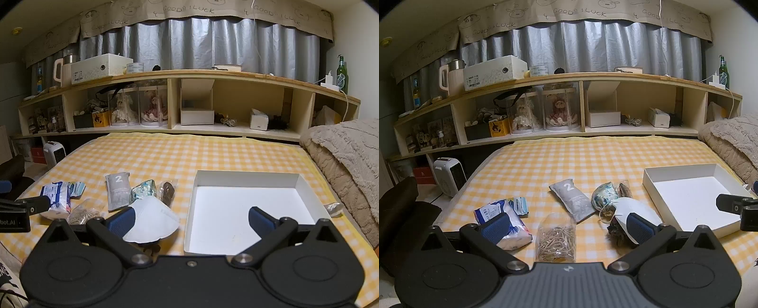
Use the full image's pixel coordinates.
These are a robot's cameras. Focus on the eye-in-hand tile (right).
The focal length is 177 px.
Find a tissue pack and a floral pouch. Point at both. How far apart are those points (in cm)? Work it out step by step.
Tissue pack: at (518, 236), depth ≈ 32.1 cm
Floral pouch: at (604, 194), depth ≈ 42.3 cm
Gap in the image plane ≈ 19.9 cm
Depth gap = 42.3 − 32.1 = 10.2 cm
Total distance = √(gap in the image plane² + depth gap²) = √(19.9² + 10.2²) = 22.4 cm
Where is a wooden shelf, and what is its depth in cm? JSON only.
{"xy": [582, 106], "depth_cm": 78.9}
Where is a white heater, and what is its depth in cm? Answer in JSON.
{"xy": [448, 175], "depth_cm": 76.8}
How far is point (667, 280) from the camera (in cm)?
4.5
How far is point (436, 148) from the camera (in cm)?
92.8
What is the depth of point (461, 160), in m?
0.952
